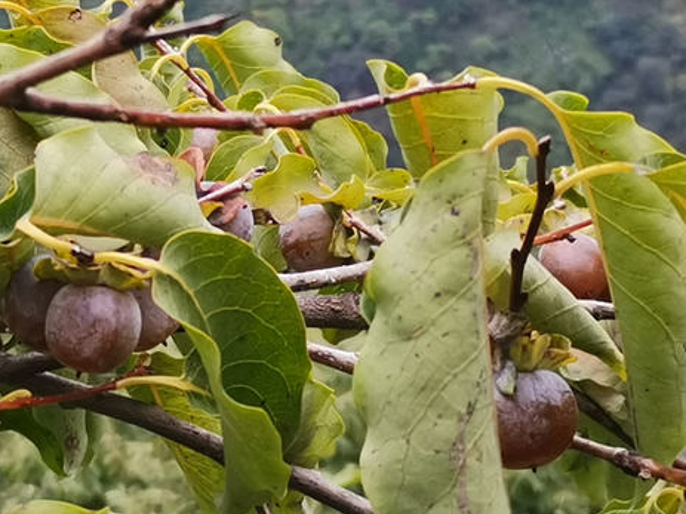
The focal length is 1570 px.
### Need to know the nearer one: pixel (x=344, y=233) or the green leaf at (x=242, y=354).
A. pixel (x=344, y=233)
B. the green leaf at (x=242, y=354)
B

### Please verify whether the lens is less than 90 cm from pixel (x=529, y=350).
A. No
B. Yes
B

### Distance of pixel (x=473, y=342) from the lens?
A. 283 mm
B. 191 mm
A

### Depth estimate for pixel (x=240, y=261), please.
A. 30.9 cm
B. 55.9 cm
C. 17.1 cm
A

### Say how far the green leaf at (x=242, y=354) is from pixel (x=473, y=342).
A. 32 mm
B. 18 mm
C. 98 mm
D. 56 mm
D

